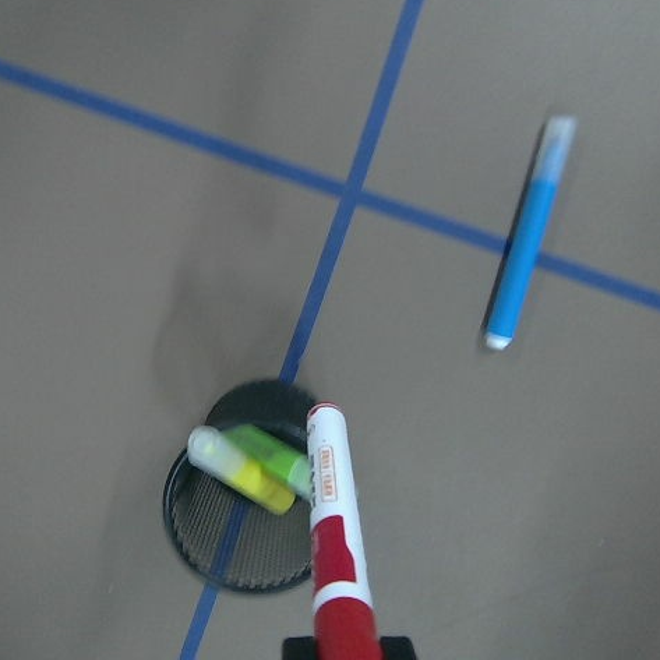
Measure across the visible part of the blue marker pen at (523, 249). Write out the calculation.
Physical size ≈ 14.0 cm
Edges: (493, 349), (564, 115)
Size in pixels = √((564 - 493)² + (349 - 115)²) = 245 px
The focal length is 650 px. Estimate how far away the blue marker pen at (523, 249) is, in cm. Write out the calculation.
Distance = focal length · physical size / size in pixels = 650 · 14.0 / 245 = 37.1 cm
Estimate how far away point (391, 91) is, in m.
0.376
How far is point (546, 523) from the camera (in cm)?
41.5
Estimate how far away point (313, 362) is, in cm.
40.2
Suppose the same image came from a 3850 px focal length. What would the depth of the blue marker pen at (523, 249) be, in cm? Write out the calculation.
Distance = focal length · physical size / size in pixels = 3850 · 14.0 / 245 = 220.0 cm
